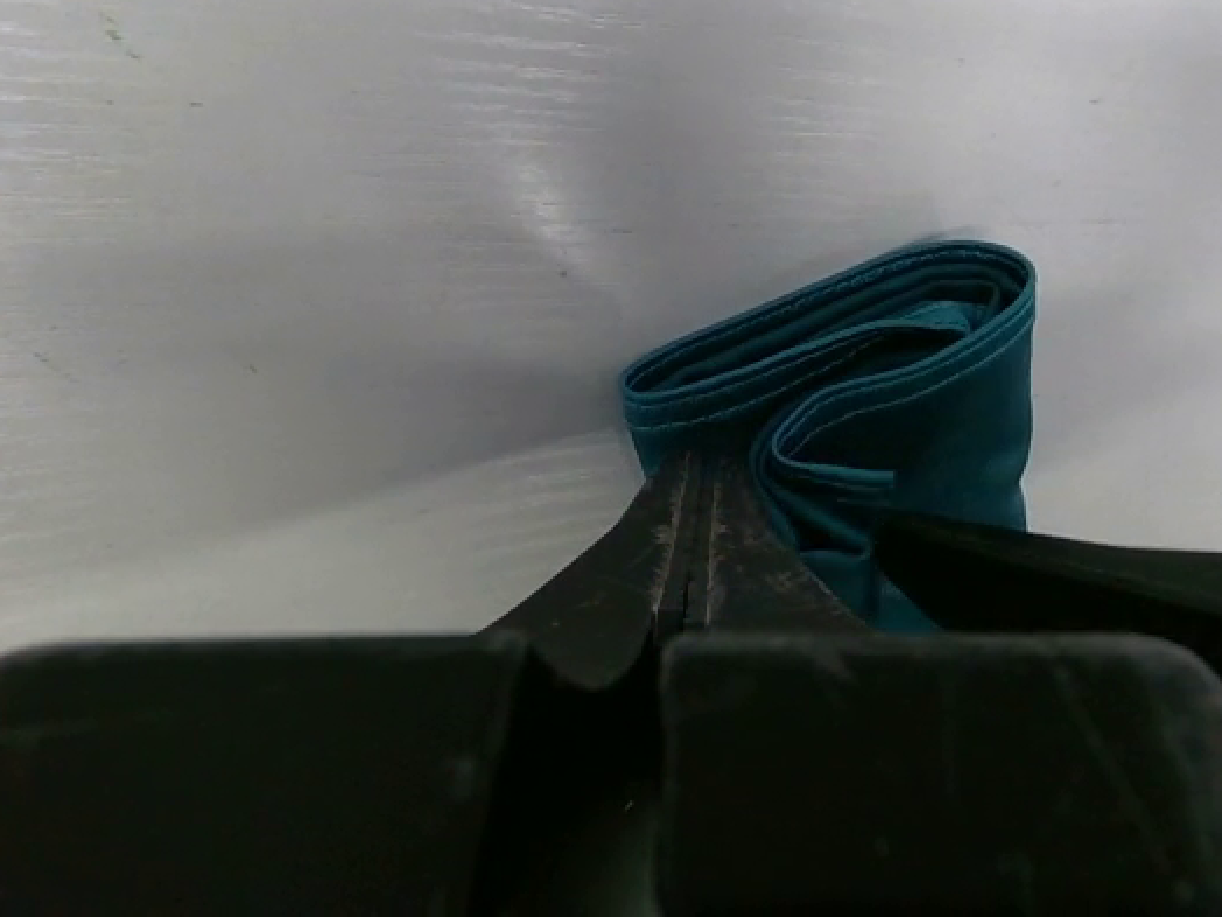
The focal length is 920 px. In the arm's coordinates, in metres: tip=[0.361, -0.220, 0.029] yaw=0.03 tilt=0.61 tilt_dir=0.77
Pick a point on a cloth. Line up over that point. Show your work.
Cloth: pixel (871, 390)
Going straight down, the gripper lands at: (665, 421)
Offset right in the picture ≈ 0.028 m
Offset up in the picture ≈ 0.010 m
Picture right, in the arm's axes = (cos(yaw), sin(yaw)) = (cos(0.03), sin(0.03)) = (1.000, 0.030)
Picture up, in the arm's axes = (-sin(yaw), cos(yaw)) = (-0.030, 1.000)
Move = offset right × picture right + offset up × picture up = 0.028 × (1.000, 0.030) + 0.010 × (-0.030, 1.000) = (0.028, 0.011) m
Target = tip + move = (0.361, -0.220) + (0.028, 0.011) = (0.389, -0.209) m
Distance to move = √(0.028² + 0.011²) = 0.030 m
Lined up to begin with (within 0.02 m)? 0.030 ≥ 0.02, so no
